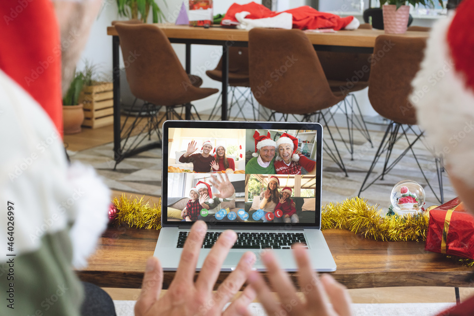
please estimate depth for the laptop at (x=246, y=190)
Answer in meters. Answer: Around 1.647 m
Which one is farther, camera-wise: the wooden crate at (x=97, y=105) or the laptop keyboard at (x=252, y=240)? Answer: The wooden crate
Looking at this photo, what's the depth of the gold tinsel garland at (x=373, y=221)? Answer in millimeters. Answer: Around 1637 mm
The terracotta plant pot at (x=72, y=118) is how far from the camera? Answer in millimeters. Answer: Around 3836 mm
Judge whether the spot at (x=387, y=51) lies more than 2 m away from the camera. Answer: Yes
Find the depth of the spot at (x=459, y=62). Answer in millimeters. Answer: Around 1109 mm
